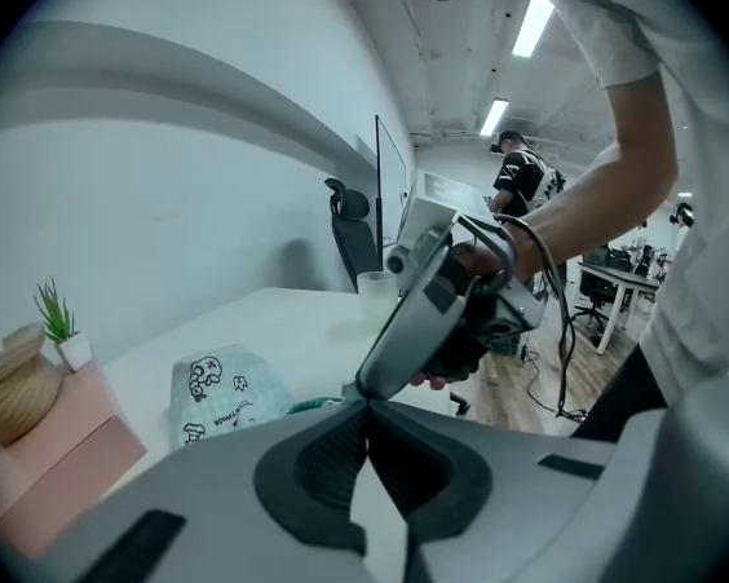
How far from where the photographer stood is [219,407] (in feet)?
0.446

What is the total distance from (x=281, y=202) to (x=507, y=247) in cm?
88.5

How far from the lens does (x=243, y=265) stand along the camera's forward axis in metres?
0.639

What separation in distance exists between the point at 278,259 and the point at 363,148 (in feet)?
3.289

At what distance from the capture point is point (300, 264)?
0.944 meters

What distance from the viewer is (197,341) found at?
31.1 cm

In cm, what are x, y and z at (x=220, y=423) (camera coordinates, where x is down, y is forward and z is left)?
(11.3, 12.6, 12.7)

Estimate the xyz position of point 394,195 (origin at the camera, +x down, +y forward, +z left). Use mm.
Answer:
(-767, 1478, -240)

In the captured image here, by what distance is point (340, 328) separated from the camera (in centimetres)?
36.2

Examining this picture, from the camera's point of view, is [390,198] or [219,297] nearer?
[219,297]

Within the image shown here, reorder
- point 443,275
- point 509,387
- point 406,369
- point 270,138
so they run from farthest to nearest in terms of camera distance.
point 509,387 → point 270,138 → point 443,275 → point 406,369

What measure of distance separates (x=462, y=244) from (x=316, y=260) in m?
1.003

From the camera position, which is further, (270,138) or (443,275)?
(270,138)

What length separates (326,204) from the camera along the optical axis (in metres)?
1.108

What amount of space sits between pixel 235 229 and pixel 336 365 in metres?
0.615

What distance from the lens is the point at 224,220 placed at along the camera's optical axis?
1.799 feet

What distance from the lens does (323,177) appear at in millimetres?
1052

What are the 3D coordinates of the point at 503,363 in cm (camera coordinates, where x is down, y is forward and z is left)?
(51.6, 119.0, -101.6)

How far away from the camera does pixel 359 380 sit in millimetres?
100

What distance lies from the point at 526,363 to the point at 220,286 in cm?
187.2

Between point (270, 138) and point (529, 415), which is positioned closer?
point (270, 138)

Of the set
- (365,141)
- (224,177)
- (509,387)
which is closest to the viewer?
(224,177)

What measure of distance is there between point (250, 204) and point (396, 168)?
4.327 ft
